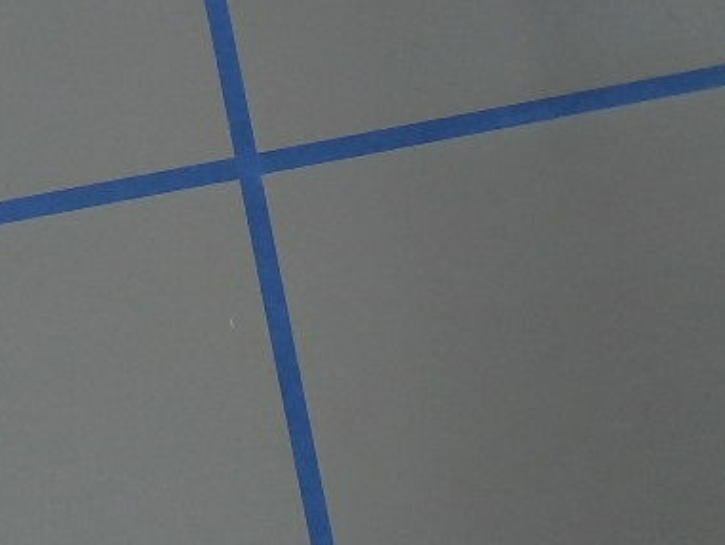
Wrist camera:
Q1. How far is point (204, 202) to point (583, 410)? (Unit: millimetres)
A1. Around 194 mm, point to point.

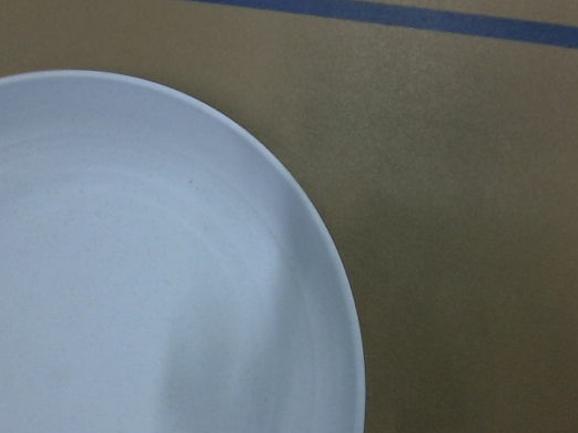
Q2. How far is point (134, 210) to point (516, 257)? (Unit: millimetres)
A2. Around 150 mm, point to point.

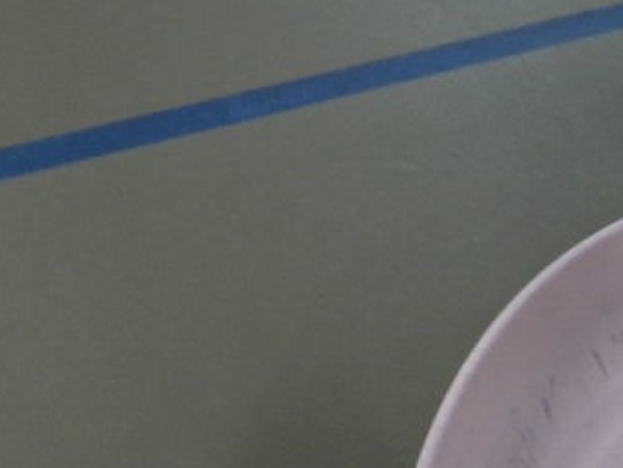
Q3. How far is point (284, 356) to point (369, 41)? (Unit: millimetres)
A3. Around 105 mm, point to point.

